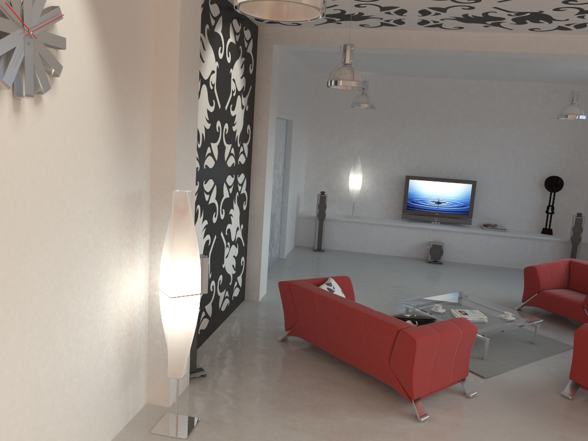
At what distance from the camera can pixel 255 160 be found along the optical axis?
6.52 metres

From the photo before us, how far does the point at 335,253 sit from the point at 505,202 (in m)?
3.53

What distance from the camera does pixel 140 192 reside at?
3690 mm

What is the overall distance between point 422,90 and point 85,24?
8.25 m

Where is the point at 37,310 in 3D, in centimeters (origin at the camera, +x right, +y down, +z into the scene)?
(-135, 48, 269)

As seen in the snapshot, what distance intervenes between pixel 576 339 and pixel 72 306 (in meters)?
4.25

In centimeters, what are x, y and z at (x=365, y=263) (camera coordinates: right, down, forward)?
(131, 78, 930)

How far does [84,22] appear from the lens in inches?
112

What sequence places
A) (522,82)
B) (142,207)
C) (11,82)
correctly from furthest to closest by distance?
(522,82) > (142,207) > (11,82)

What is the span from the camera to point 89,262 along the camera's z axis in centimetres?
312

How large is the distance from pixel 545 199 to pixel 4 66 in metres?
9.87

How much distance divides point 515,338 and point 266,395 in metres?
3.32

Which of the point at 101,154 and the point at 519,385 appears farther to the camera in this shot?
the point at 519,385

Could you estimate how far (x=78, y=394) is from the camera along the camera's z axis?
10.3 ft

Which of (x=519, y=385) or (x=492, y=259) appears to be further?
(x=492, y=259)

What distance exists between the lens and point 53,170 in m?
2.71

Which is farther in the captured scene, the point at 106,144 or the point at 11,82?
the point at 106,144

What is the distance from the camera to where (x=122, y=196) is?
3440 millimetres

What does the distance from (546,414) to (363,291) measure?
11.2 feet

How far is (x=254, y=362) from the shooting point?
4.99m

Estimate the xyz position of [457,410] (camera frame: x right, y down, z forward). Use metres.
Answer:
(1.39, 1.61, 4.32)

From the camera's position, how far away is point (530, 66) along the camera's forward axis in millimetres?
7929

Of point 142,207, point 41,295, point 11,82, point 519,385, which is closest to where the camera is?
point 11,82
